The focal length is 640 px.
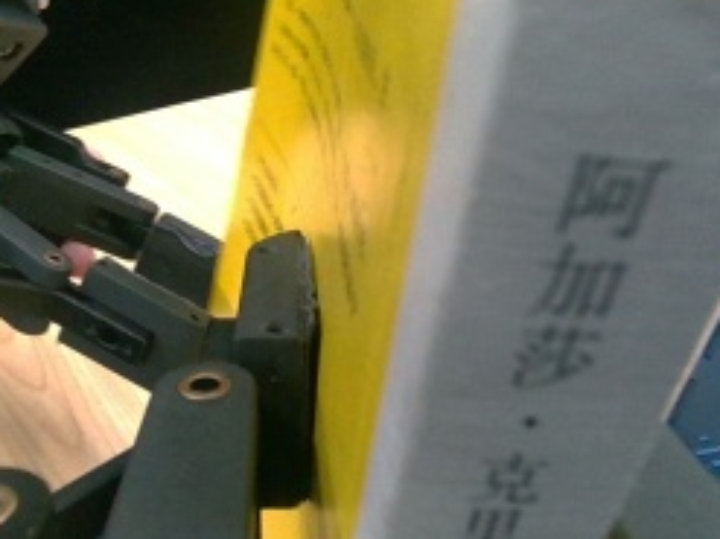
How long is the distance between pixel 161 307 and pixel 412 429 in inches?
4.87

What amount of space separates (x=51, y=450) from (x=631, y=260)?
257 millimetres

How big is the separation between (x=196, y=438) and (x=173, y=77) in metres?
1.33

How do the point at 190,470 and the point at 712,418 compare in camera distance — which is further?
the point at 712,418

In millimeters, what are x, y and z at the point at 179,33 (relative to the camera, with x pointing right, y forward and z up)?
(-365, 1231, 476)

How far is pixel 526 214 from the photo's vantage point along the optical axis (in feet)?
0.11

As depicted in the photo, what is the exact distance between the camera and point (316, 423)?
0.08 meters

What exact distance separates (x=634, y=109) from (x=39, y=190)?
7.50 inches

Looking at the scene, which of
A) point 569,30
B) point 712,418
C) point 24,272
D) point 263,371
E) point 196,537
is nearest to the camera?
point 569,30

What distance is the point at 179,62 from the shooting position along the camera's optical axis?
126.3cm

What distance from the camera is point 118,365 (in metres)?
0.16

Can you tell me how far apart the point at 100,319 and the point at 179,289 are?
0.165 ft

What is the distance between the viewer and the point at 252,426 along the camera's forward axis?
6.4 cm

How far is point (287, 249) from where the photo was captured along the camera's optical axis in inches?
3.71

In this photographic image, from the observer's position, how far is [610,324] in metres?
0.04

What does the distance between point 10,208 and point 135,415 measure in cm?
11.1

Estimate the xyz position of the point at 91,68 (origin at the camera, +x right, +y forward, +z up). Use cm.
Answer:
(-51.3, 115.5, 38.5)

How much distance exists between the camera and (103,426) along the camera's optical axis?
25.4 centimetres

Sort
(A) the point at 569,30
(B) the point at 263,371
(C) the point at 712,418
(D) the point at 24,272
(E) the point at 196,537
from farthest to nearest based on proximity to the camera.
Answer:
(C) the point at 712,418
(D) the point at 24,272
(B) the point at 263,371
(E) the point at 196,537
(A) the point at 569,30

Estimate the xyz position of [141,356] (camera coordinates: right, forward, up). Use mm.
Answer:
(-55, 155, -22)

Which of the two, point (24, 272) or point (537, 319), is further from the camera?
point (24, 272)

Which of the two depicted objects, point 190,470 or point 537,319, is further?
point 190,470

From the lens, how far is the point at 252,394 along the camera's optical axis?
6.9 cm
